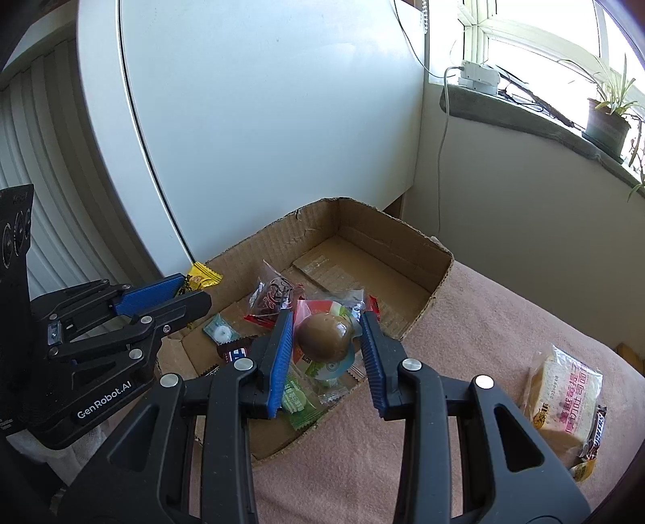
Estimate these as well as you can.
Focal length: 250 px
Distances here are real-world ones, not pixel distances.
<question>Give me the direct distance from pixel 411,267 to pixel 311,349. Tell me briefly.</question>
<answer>Straight-line distance, pixel 411,267 to pixel 311,349: 18.8 cm.</answer>
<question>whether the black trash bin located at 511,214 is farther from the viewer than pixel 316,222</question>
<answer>I can't answer that: there isn't a black trash bin in the photo.</answer>
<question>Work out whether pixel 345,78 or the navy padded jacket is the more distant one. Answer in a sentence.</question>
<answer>I can't answer that: there isn't a navy padded jacket in the photo.</answer>
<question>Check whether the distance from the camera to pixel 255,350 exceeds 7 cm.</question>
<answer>yes</answer>
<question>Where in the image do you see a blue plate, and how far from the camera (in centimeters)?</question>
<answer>I can't spot any blue plate.</answer>
